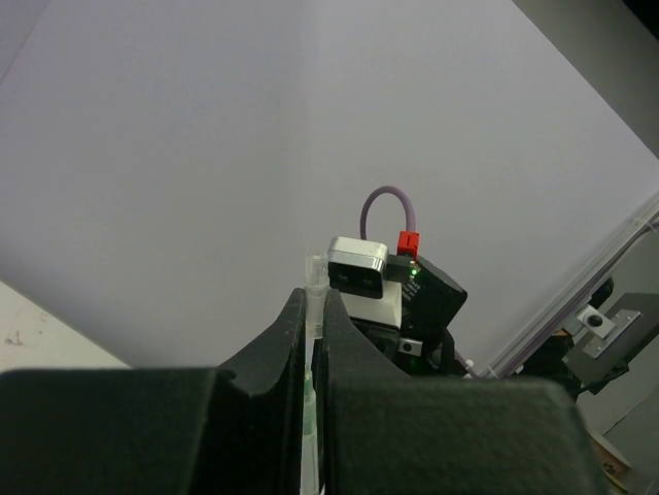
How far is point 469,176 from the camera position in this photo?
72.2 cm

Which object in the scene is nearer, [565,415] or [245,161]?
[565,415]

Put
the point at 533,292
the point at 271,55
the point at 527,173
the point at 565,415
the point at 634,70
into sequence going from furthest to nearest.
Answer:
the point at 634,70, the point at 533,292, the point at 527,173, the point at 271,55, the point at 565,415

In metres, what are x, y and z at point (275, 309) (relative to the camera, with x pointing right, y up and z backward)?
(-0.119, -0.116, -0.789)

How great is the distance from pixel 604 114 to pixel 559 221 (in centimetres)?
19.6

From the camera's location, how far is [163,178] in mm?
724

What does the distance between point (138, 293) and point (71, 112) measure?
0.343m

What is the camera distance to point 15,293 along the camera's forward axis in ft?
2.310

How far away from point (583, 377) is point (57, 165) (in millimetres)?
1013

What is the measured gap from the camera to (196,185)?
727 millimetres

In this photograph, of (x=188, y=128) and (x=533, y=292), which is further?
(x=533, y=292)

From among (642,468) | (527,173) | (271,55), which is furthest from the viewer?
(642,468)

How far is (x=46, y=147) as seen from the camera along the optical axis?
70.6cm

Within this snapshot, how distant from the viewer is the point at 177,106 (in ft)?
2.274

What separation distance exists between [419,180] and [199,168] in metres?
0.397

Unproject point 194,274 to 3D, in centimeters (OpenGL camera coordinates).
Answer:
(-27.2, -4.6, -76.9)

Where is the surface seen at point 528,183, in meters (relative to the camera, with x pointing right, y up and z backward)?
(0.350, 0.123, -0.725)

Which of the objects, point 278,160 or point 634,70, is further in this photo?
point 634,70

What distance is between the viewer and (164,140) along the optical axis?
708 mm

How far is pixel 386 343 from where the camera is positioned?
273 mm

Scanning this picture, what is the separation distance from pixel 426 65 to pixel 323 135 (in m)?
0.209

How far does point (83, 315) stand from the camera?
0.783 metres

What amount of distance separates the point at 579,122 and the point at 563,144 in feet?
0.146
